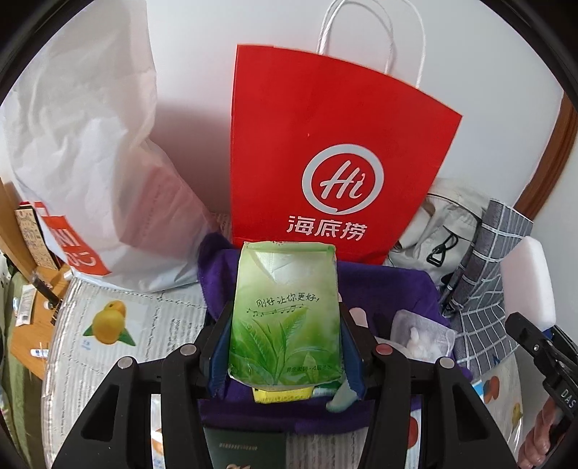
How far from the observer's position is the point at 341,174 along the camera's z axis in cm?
20.4

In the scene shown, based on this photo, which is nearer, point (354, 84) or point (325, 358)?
point (325, 358)

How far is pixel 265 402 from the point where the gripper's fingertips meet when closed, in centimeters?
13.1

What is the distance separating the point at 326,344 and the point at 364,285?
0.236 metres

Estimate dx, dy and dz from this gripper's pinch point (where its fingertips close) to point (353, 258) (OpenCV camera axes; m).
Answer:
(0.094, -0.023, 0.170)

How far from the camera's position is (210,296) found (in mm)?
238

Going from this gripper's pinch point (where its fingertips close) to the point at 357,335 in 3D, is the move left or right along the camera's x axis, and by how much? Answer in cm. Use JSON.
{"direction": "right", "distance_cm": 3.1}

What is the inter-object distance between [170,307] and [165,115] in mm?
264

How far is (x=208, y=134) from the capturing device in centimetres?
26.7

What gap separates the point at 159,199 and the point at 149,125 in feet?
0.233

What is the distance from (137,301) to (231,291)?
13.3 cm

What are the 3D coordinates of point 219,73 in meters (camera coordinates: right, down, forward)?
(-0.084, -0.224, 0.205)

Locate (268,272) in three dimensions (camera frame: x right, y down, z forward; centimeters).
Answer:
(-0.8, 1.1, 11.1)

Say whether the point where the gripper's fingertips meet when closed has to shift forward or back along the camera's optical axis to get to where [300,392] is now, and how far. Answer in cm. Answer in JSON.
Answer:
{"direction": "forward", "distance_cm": 5.6}

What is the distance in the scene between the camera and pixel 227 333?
9.2cm

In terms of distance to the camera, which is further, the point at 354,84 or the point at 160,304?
the point at 160,304

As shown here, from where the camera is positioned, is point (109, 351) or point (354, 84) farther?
point (109, 351)

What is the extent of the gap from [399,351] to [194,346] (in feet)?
0.264

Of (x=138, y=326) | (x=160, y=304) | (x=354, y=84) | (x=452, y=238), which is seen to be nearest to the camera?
(x=354, y=84)

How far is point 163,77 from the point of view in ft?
0.635

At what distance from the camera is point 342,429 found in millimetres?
171

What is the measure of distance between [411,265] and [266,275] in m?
0.306

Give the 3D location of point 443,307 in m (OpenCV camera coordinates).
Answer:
(0.271, 0.099, 0.304)

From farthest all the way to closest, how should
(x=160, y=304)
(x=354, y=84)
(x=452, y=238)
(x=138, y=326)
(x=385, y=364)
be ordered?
(x=452, y=238) → (x=160, y=304) → (x=138, y=326) → (x=354, y=84) → (x=385, y=364)

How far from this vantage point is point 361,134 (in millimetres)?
171

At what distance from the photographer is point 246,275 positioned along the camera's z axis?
11.0 cm

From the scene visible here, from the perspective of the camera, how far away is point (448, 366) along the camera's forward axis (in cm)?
5.8
